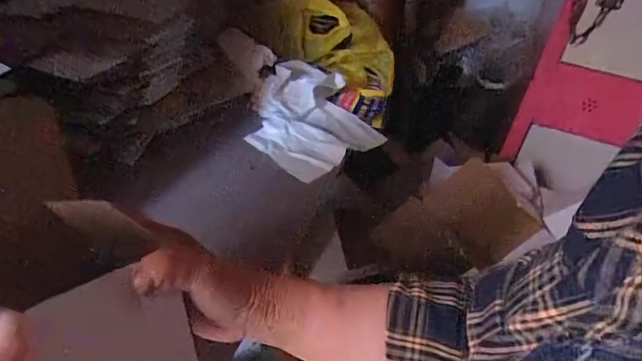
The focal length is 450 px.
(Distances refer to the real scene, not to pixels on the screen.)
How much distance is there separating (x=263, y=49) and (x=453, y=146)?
50.3cm

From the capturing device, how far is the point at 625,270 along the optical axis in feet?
0.576

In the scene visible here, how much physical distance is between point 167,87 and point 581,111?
73.1 cm

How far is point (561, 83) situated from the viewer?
823 millimetres

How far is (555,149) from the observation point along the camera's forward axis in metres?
0.897

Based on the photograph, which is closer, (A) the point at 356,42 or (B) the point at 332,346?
(B) the point at 332,346

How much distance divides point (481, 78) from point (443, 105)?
0.115m

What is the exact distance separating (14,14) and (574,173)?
0.937 m

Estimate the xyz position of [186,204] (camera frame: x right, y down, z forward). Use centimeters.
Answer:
(-21.7, 3.9, 73.4)

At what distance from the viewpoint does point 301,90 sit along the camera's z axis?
2.305 ft

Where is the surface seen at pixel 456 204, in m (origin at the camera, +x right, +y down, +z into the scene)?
(0.230, 0.041, 0.769)

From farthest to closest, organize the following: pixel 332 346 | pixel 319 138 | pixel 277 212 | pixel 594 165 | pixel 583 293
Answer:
pixel 594 165 → pixel 277 212 → pixel 319 138 → pixel 332 346 → pixel 583 293

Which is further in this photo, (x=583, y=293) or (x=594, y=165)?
(x=594, y=165)

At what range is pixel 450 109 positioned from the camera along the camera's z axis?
1.144 m

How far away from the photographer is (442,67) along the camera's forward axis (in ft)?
3.634

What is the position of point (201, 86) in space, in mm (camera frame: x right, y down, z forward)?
(-172, -136, 656)

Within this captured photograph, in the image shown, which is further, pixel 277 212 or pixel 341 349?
pixel 277 212

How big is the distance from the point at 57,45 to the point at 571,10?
2.523 ft

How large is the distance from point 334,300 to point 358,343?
35mm

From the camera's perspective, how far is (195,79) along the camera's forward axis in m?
0.651

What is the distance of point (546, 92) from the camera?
2.759 ft

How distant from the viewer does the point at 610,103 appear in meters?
0.826

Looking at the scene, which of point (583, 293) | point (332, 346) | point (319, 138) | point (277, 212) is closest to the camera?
point (583, 293)
